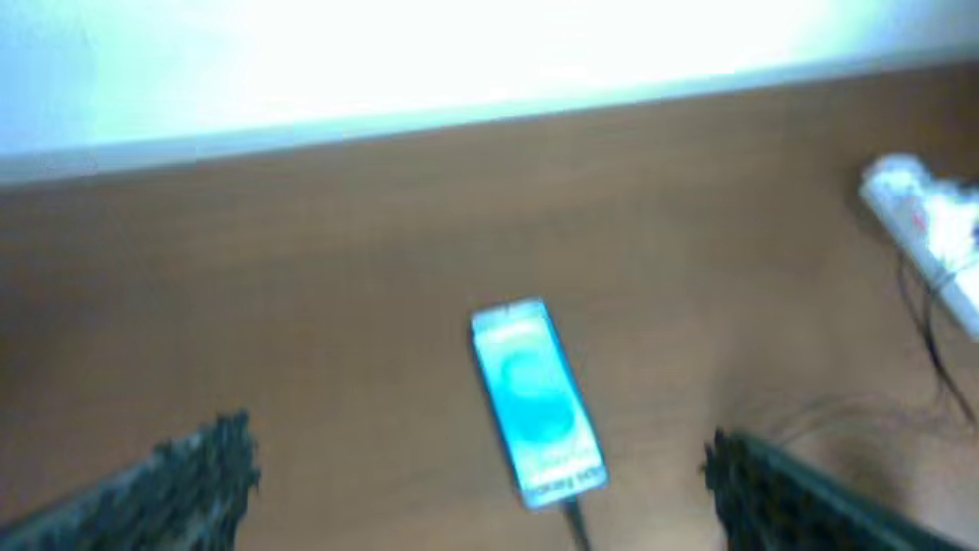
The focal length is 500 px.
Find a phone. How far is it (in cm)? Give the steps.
Pixel: (539, 407)
Edges: (507, 305), (568, 498)
Apparent size = √((568 − 507)² + (498 − 305)²) = 202 px
True size ≈ 18.0 cm
Depth = focal length × true size ÷ apparent size = 500 × 18.0 ÷ 202 = 44.6 cm
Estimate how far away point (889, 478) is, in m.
0.444
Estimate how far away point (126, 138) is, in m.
0.512
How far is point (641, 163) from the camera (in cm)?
59.8
